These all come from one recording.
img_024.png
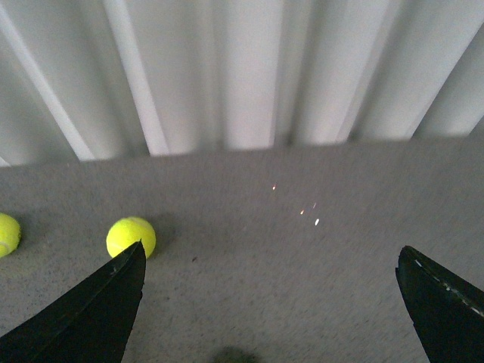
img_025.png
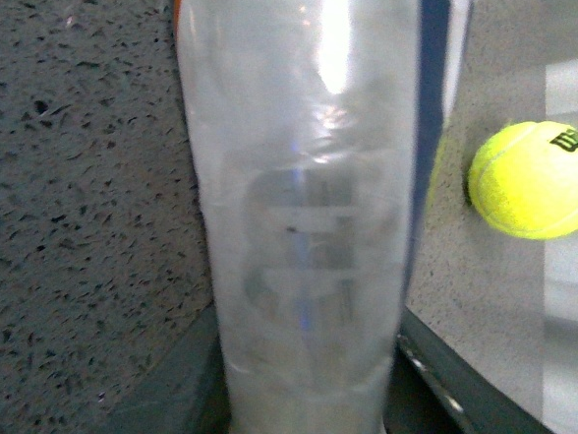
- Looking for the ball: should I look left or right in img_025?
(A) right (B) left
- A
